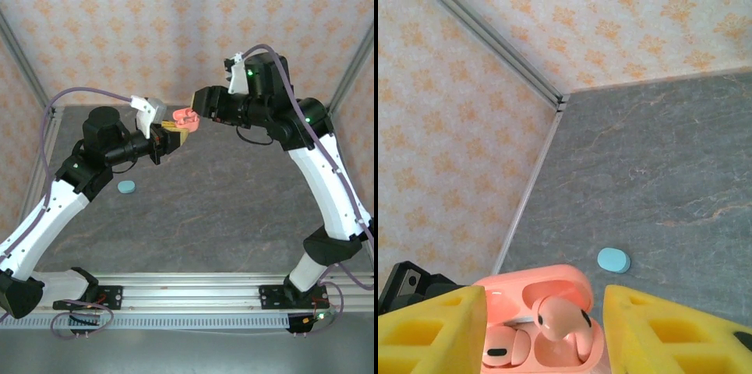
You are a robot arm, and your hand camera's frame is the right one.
> In this image, is the case at (542, 283) less than 0.54 inches from the tips of the fingers? (Y/N)
N
